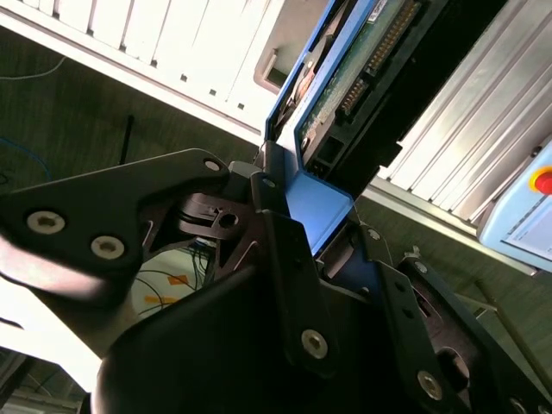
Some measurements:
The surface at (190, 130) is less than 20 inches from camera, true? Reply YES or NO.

NO.

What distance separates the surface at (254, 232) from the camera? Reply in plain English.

The distance between the lens and the surface at (254, 232) is 3.8 inches.

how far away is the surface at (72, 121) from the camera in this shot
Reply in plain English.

Looking through the camera, the surface at (72, 121) is about 52.0 inches away.

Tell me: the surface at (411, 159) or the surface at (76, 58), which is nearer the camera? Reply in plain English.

Of the surface at (411, 159) and the surface at (76, 58), the shallower in depth is the surface at (76, 58).

